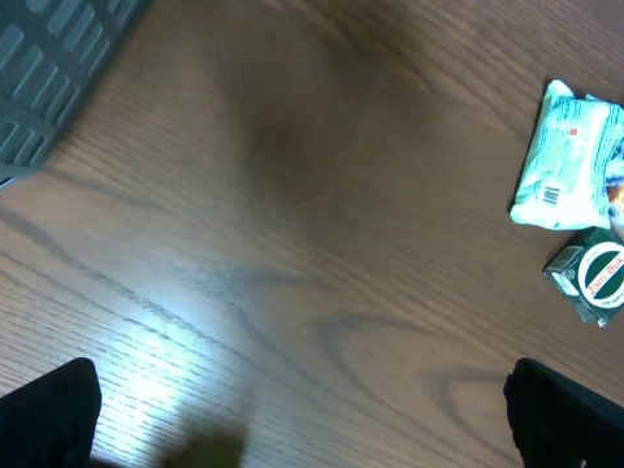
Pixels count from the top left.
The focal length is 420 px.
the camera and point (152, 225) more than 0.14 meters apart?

Yep.

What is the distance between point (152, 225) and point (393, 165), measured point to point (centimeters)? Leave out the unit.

19.7

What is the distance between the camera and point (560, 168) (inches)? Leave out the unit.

13.8

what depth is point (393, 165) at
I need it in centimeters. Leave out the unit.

35.1

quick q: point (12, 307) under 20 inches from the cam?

Yep.

